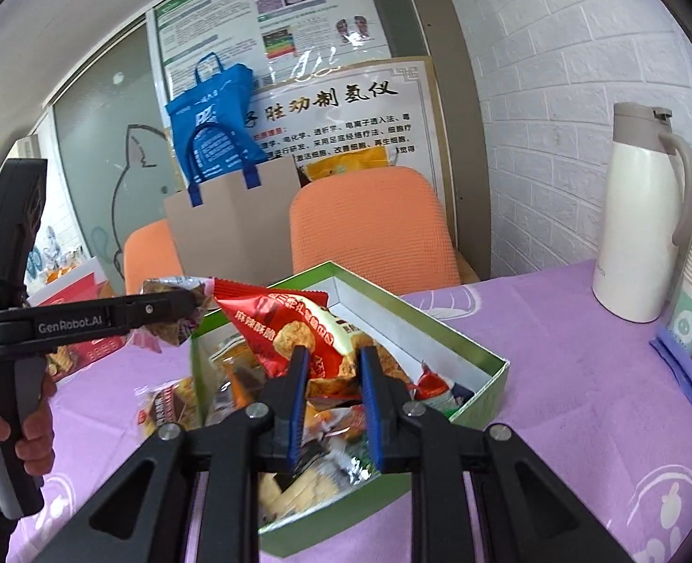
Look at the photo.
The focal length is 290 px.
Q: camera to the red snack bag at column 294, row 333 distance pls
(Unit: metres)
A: Approx. 0.141 metres.
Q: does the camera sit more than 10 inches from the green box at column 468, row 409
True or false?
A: False.
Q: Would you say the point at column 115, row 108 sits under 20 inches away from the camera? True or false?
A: False.
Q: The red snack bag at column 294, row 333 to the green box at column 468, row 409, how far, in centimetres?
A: Approx. 11.1 centimetres.
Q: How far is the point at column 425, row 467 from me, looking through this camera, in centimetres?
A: Approx. 5.3 centimetres.
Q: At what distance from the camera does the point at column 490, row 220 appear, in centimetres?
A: Approx. 89.0 centimetres.
